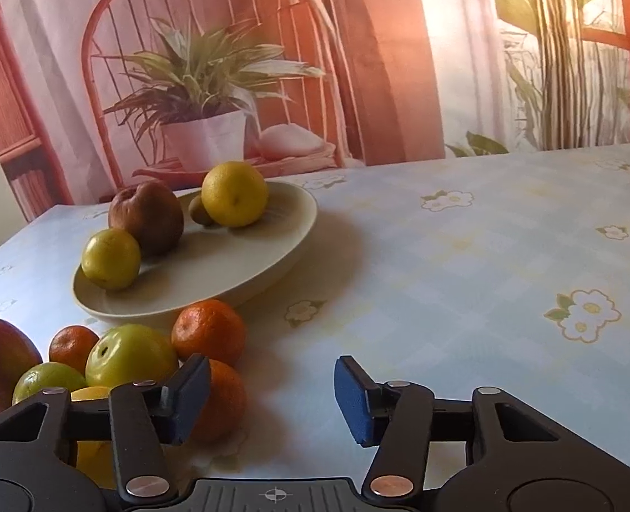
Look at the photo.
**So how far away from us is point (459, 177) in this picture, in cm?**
36.2 cm

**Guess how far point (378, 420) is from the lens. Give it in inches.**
3.7 in

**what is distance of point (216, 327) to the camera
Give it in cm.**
19.3 cm

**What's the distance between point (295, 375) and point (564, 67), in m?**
0.490 m

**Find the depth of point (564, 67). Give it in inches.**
16.3 in

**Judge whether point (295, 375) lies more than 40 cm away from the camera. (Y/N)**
N

